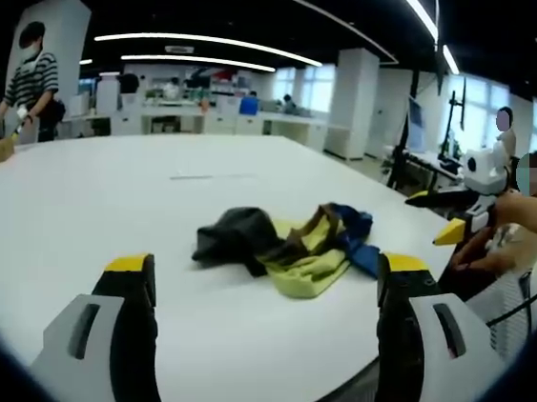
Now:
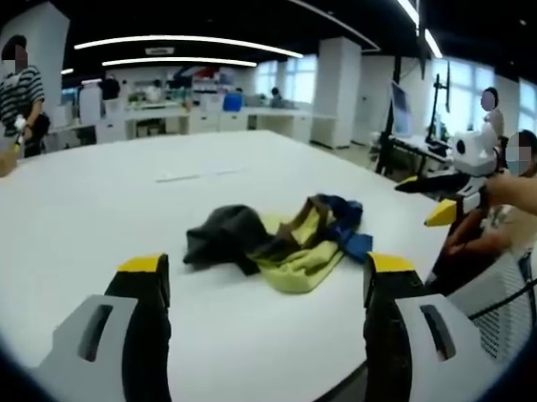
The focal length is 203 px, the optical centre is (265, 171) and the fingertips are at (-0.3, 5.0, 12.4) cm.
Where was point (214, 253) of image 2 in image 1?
[223, 253]
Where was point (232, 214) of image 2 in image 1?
[245, 216]
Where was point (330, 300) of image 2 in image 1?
[334, 307]
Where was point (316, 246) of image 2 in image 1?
[324, 253]
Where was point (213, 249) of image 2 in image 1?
[222, 248]
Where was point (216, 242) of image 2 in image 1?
[227, 242]
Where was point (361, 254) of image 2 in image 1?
[368, 264]
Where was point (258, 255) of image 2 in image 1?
[267, 258]
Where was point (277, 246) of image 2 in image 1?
[286, 250]
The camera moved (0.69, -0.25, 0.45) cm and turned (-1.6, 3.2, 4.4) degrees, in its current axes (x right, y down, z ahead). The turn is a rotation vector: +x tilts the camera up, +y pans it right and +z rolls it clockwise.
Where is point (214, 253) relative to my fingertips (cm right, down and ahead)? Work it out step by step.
In image 1: (223, 253)
Lens distortion: small
With the camera's turn undone = (223, 253) rotated by (1.6, -3.2, -4.4) degrees = (218, 251)
Parallax in x = 218 − 214 = 4 px, too small to triangulate
Estimated depth ≈ 27.5 cm
Right of the camera ≈ -7.5 cm
Down from the camera ≈ 12.1 cm
From the fingertips = (right, down, depth) − fingertips = (-7.5, 12.1, 27.5) − (-0.3, 5.0, 12.4) = (-7.2, 7.1, 15.1) cm
Between the fingers? no
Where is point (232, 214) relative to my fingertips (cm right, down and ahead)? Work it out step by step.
In image 1: (245, 216)
Lens distortion: small
With the camera's turn undone = (245, 216) rotated by (1.6, -3.2, -4.4) degrees = (237, 212)
Parallax in x = 237 − 232 = 5 px, too small to triangulate
Estimated depth ≈ 29.5 cm
Right of the camera ≈ -4.9 cm
Down from the camera ≈ 6.4 cm
From the fingertips = (right, down, depth) − fingertips = (-4.9, 6.4, 29.5) − (-0.3, 5.0, 12.4) = (-4.6, 1.4, 17.1) cm
Between the fingers? no
